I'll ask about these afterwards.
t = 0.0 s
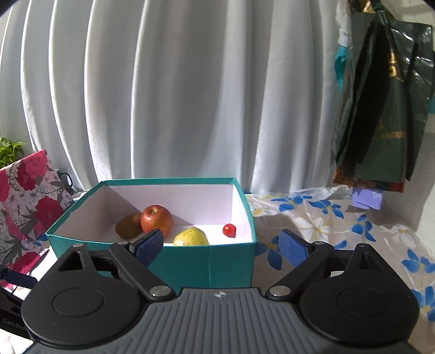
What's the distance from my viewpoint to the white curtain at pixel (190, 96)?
18.7in
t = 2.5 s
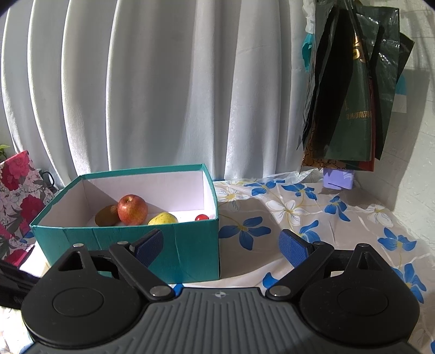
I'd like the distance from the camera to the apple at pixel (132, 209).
14.3in
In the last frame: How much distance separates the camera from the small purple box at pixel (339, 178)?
15.4in
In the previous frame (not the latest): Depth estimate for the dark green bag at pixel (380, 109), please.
10.0in
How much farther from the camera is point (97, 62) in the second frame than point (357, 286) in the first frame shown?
13.8in
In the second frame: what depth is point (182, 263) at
9.8in
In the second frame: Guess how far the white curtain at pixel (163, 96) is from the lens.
19.0in
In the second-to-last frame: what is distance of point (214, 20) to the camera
15.5in
